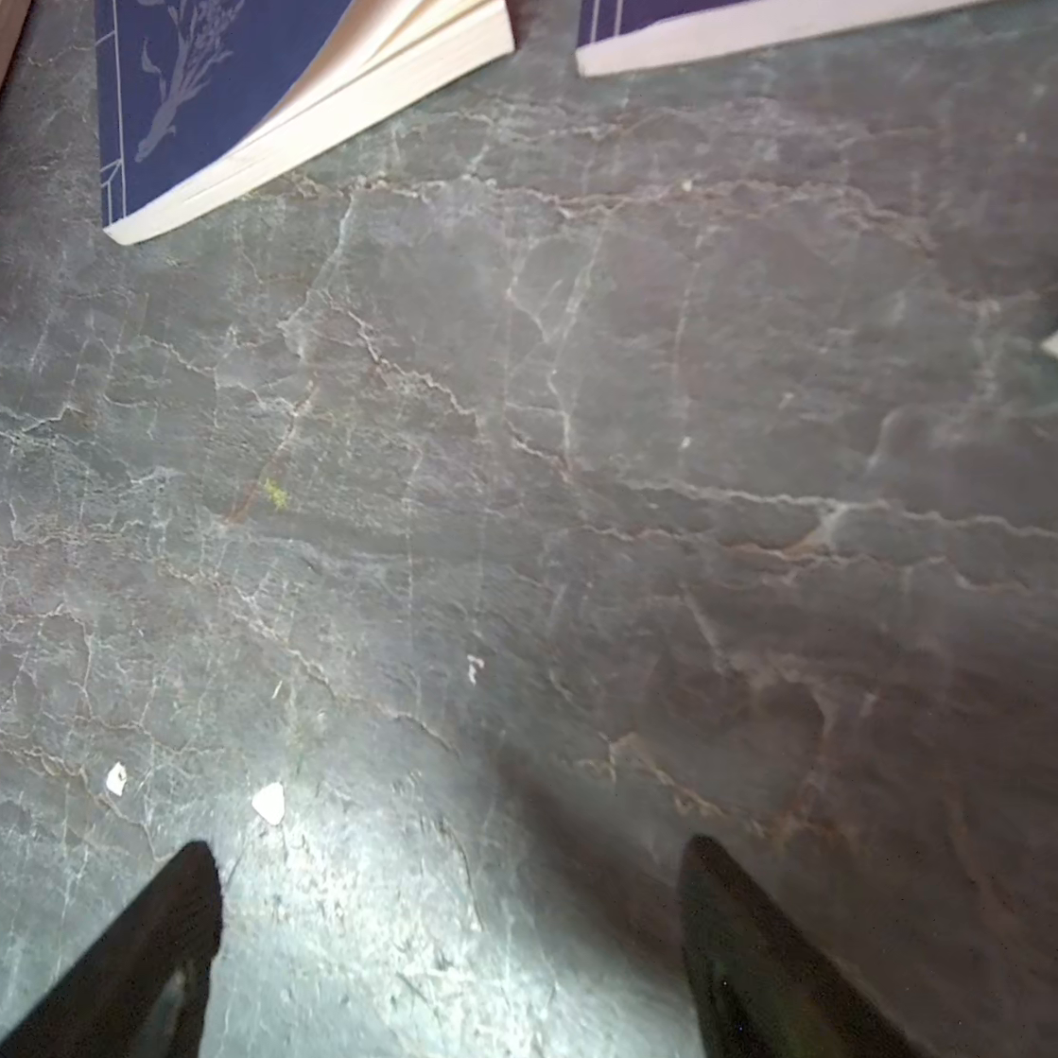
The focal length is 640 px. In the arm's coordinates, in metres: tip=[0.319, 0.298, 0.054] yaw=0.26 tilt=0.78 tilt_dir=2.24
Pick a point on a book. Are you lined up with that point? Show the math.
Book: at (250, 59)
Where the gripper would land if lowered straight down: (520, 832)
Offset right in the picture: about -0.067 m
Offset up in the picture: about 0.185 m
Picture right, in the arm's axes = (cos(yaw), sin(yaw)) = (cos(0.26), sin(0.26)) = (0.966, 0.257)
Picture up, in the arm's axes = (-sin(yaw), cos(yaw)) = (-0.257, 0.966)
Move = offset right * picture right + offset up * picture up = -0.067 * (0.966, 0.257) + 0.185 * (-0.257, 0.966) = (-0.112, 0.161) m
Target = tip + move = (0.319, 0.298) + (-0.112, 0.161) = (0.207, 0.459) m
Distance to move = sqrt((-0.112)^2 + 0.161^2) = 0.196 m
Lined up (within 0.02 m)? 0.196 >= 0.02, so no
